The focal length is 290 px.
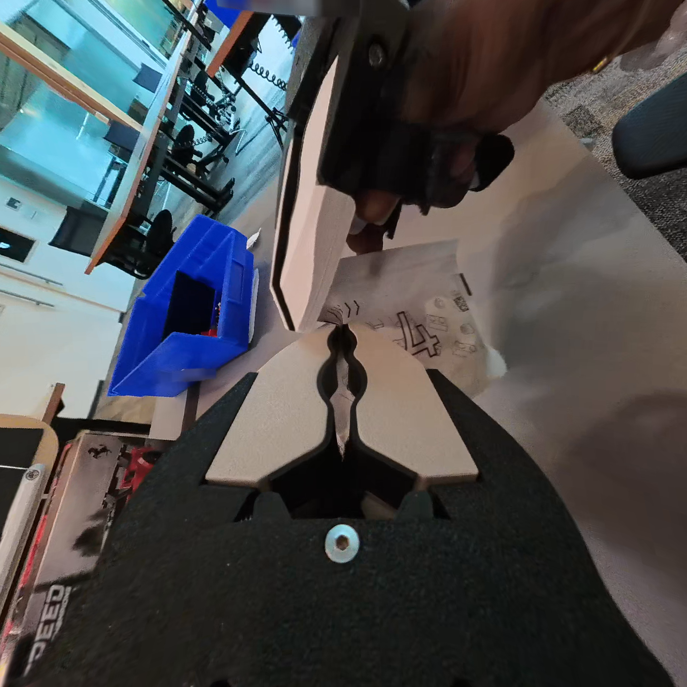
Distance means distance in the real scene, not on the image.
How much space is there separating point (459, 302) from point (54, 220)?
6.150 m

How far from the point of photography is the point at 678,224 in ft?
2.272

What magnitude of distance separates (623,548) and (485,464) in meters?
0.149

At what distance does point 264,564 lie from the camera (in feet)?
0.156

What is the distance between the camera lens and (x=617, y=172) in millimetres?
804

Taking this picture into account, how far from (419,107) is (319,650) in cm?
14.7

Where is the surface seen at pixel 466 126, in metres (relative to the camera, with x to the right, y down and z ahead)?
(0.053, -0.094, 0.124)

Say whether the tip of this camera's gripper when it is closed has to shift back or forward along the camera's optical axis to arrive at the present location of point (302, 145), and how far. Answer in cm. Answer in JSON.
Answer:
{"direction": "back", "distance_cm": 2.2}

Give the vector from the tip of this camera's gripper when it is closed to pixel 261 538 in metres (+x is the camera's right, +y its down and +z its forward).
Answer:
(-0.014, 0.043, -0.094)

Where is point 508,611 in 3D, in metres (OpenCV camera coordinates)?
(0.024, 0.039, 0.042)

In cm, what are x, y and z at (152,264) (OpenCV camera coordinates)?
(-149.4, -61.7, 225.6)

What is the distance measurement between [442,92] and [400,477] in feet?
0.438

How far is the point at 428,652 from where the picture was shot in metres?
0.039

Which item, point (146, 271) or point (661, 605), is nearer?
point (661, 605)

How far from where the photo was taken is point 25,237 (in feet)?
12.721

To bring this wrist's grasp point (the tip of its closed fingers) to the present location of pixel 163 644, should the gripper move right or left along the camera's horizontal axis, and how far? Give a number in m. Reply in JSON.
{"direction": "left", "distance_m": 0.025}

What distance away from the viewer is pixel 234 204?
111.00 inches

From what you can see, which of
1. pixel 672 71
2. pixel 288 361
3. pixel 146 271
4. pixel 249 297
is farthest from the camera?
pixel 146 271

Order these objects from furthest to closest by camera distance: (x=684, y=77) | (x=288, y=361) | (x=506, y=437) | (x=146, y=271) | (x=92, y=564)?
(x=146, y=271) > (x=92, y=564) > (x=684, y=77) > (x=288, y=361) > (x=506, y=437)

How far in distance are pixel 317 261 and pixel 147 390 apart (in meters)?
0.532

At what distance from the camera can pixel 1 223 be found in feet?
12.273

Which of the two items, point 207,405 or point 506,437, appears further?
point 207,405

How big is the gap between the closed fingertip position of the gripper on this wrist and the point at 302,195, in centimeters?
6.2

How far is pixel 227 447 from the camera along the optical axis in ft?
0.234

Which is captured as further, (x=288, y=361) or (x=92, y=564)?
(x=92, y=564)

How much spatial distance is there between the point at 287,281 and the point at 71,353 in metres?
5.115

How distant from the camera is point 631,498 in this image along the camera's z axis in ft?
0.477
